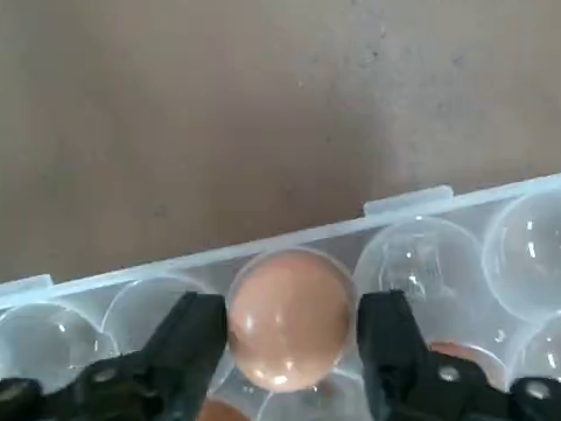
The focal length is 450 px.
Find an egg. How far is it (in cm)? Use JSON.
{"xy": [290, 303], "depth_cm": 13.2}
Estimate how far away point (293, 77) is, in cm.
18.3
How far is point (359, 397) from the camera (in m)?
0.172
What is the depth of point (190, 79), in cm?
18.4
